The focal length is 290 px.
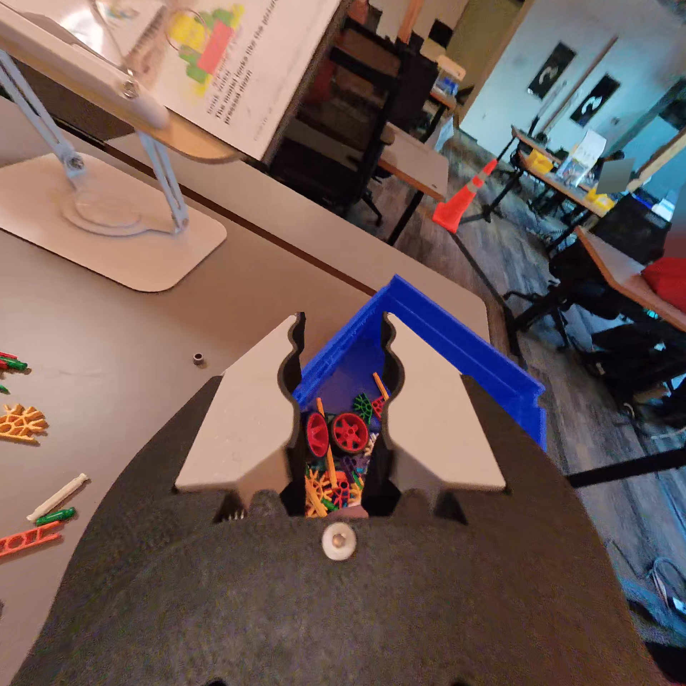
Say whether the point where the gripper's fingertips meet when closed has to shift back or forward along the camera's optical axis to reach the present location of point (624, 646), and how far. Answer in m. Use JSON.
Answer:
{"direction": "back", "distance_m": 0.110}

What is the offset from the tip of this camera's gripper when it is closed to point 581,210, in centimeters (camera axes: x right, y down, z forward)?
(389.0, -214.1, 453.6)

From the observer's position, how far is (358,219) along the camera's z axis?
2378 millimetres

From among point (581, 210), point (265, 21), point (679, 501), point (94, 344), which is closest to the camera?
point (265, 21)

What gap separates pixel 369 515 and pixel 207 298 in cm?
28.6

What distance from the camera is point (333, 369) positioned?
32.9cm

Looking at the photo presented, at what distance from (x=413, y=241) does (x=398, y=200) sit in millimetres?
695

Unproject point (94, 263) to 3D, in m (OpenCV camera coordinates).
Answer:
(-0.261, -0.083, 0.302)

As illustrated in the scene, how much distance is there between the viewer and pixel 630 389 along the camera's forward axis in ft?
7.66

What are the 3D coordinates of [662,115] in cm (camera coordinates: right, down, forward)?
(524.9, -374.1, 472.7)

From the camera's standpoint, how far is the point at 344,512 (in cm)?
25.0

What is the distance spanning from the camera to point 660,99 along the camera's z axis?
476.9cm

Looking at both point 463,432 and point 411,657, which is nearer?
point 411,657

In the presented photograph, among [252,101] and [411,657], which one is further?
[252,101]

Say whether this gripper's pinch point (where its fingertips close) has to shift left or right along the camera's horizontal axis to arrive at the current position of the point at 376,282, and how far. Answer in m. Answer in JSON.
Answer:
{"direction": "right", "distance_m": 0.056}

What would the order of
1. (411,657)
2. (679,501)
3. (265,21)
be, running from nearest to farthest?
(411,657) → (265,21) → (679,501)

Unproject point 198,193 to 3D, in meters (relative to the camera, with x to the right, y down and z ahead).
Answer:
(-0.220, -0.227, 0.438)

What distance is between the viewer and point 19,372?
8.95 inches

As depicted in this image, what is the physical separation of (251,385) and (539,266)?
14.215ft

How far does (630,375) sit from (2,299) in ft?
10.85

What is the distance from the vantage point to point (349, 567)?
0.152ft

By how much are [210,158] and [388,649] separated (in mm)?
280

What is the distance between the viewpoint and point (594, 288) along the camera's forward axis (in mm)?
2002

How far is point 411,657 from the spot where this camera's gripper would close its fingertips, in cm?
12.8

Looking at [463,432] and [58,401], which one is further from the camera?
[58,401]

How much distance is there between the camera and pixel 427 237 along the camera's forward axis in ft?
9.10

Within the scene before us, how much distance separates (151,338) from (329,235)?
1.118 ft
